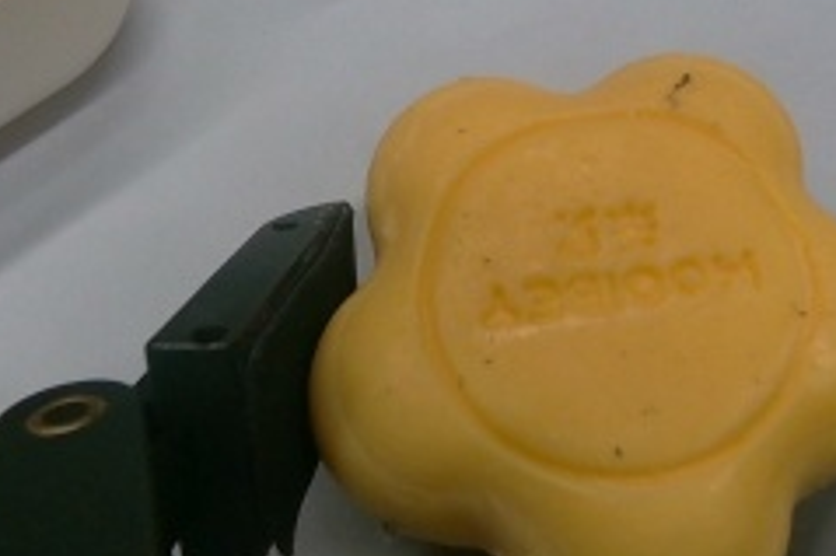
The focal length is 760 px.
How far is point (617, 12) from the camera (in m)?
0.130
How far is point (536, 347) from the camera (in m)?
0.065
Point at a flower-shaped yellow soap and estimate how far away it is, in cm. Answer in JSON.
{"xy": [624, 333], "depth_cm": 6.5}
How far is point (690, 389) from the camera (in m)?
0.063
